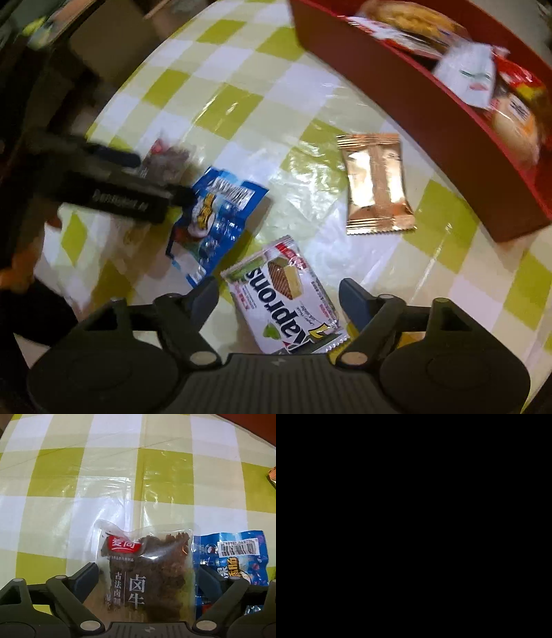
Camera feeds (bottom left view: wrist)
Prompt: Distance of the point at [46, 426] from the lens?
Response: Approximately 194 millimeters.

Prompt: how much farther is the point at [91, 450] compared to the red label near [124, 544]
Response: Roughly 34 millimeters.

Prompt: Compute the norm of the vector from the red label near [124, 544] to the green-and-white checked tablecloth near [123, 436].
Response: Around 113 millimeters.

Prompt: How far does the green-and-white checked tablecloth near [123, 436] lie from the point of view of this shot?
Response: I'd say 187 millimeters.

